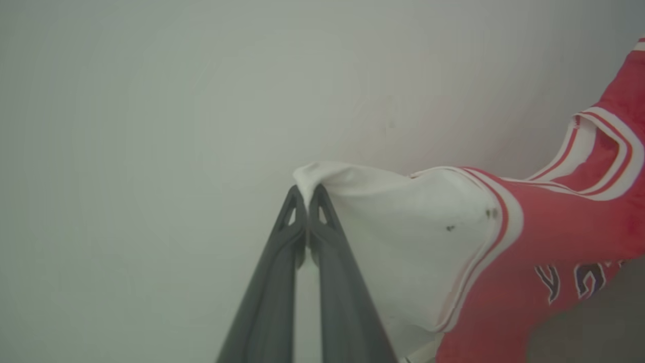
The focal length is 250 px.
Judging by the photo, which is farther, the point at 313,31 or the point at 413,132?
the point at 413,132

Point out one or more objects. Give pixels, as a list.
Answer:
- garment (530, 243)
- black letters (583, 286)

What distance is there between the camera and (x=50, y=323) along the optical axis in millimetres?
338

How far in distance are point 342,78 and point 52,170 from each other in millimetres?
336

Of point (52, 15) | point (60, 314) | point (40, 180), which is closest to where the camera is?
point (52, 15)

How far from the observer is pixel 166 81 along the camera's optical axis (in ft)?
0.81

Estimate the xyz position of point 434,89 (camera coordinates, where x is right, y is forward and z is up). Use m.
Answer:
(0.133, 0.294, 0.109)

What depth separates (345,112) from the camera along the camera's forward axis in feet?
0.95

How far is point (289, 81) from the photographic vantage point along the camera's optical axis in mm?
267

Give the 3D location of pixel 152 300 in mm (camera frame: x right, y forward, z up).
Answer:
(-247, 355, -173)

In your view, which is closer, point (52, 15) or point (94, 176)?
point (52, 15)

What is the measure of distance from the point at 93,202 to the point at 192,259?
135 millimetres

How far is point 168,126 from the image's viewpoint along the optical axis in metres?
0.26

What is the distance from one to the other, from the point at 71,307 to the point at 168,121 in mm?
316

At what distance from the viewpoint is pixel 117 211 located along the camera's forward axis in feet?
0.95

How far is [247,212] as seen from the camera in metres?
0.32

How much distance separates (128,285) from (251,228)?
19.2 centimetres

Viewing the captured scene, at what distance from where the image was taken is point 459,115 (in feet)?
1.02
